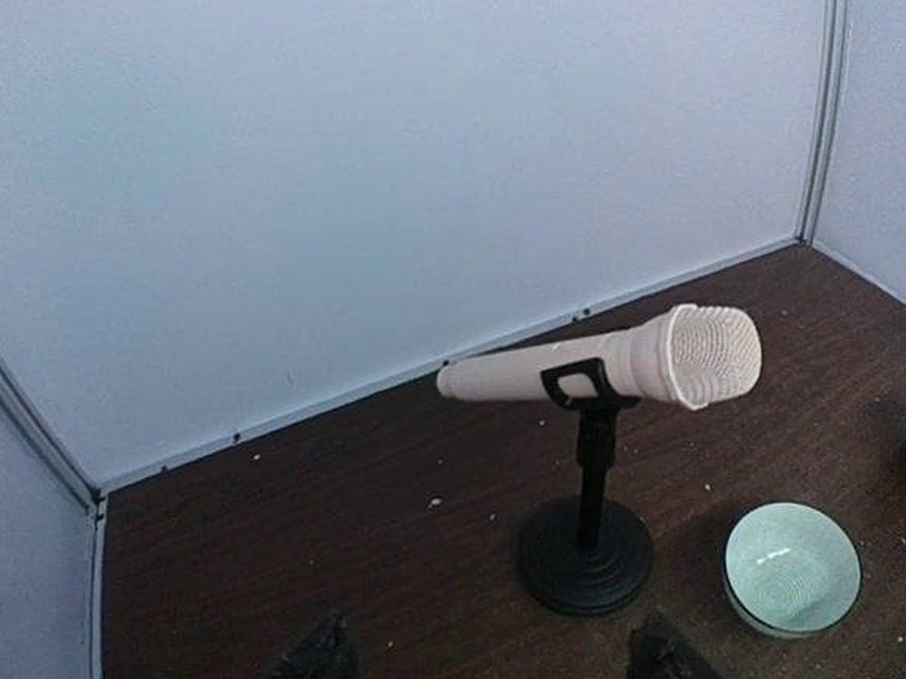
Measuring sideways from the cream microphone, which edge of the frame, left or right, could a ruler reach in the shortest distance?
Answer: right
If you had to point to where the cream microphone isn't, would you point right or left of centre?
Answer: left
